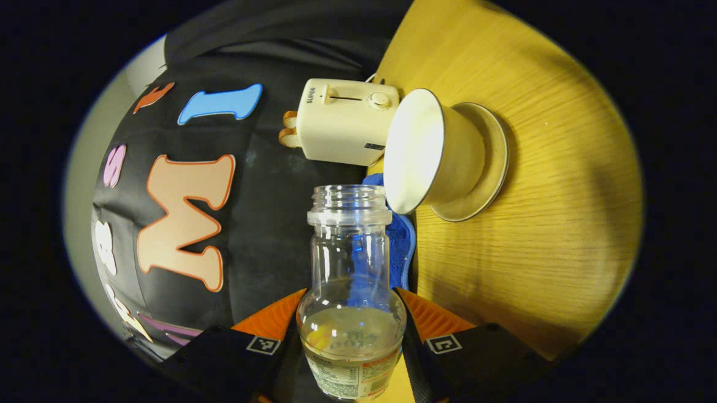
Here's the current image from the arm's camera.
Input: Which is closer to the camera if you compare the point at (234, 322) and the point at (374, 94)? Tell me briefly.
Output: The point at (374, 94) sits closer.
Input: How far would I have to move to get from the point at (376, 91) to the point at (273, 207) in a straight line (centimeters)? Round it. Tell me briefly.
Output: Close to 36 cm.
Input: Next: the point at (321, 341) or the point at (273, 207), which is closer to the camera? Tell me briefly.
Output: The point at (321, 341) is the nearer one.
Input: closest to cam between the point at (490, 239) and the point at (271, 74)? Tell me briefly.
Output: It looks like the point at (490, 239) is nearer.
Input: Given 10 cm, is the point at (376, 91) nearer the camera than that? Return a boolean.
Output: false
Input: I need the actual distance from the point at (374, 94) to the point at (271, 74), not the on-screen one. Answer in centimeters. Round it. Tell me briefly.
Output: Roughly 39 cm in a straight line.
Input: From the point at (490, 239), how far is the point at (321, 341) (centimeters)? Round it. Tell me briefly.
Output: Estimated: 14 cm.
